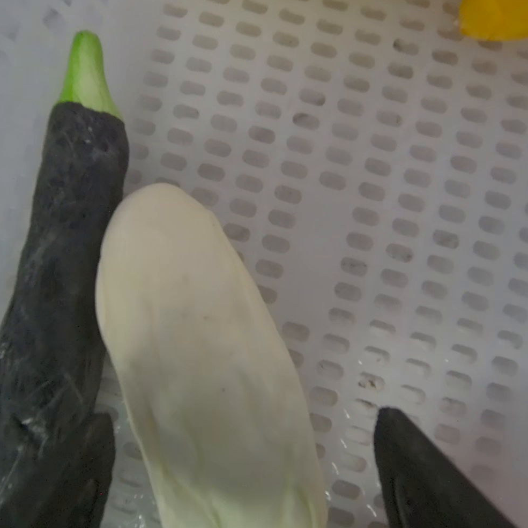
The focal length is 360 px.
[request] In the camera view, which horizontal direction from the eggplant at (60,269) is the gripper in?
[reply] Right.
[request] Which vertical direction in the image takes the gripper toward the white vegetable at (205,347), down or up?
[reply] Up.
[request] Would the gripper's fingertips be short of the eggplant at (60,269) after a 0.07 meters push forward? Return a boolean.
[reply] False
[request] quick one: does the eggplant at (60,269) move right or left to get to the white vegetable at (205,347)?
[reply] Right.
